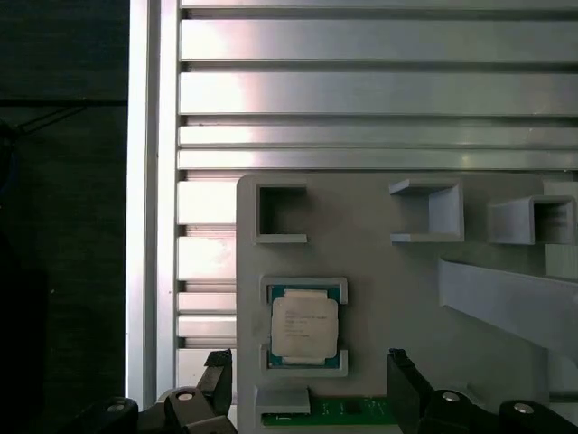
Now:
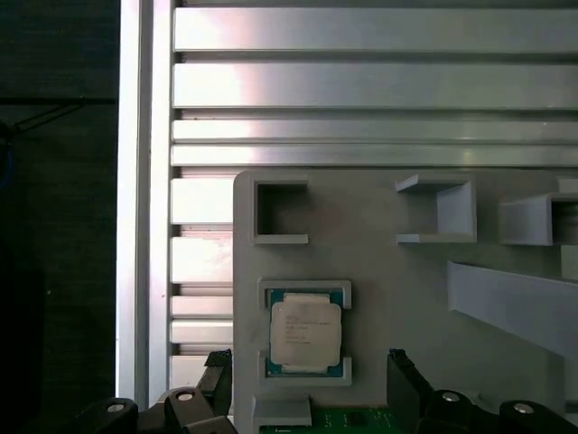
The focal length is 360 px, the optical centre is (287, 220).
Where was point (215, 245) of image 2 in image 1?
[219, 244]
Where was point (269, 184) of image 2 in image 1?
[270, 187]
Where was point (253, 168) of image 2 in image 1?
[255, 172]
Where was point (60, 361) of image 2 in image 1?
[63, 359]
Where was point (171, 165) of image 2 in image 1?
[177, 168]
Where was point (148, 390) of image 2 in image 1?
[156, 382]
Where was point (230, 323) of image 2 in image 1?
[234, 318]
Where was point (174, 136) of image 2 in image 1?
[181, 141]
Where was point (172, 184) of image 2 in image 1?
[179, 187]
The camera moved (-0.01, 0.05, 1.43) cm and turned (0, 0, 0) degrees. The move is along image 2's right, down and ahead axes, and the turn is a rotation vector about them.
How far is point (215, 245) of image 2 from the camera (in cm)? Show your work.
Same point in image 1: (219, 244)
Lens distortion: small
Corrected for the turn = (219, 244) rotated by (0, 0, 0) degrees = (219, 244)
Parallax in x = 219 - 215 = 4 px, too small to triangulate
Depth by eye ~ 24.4 cm
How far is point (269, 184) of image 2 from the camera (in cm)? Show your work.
Same point in image 1: (270, 187)
Lens distortion: small
Corrected for the turn = (270, 187) rotated by (0, 0, 0) degrees = (270, 187)
Parallax in y = 187 - 184 = 3 px, too small to triangulate
Depth by eye ~ 20.7 cm
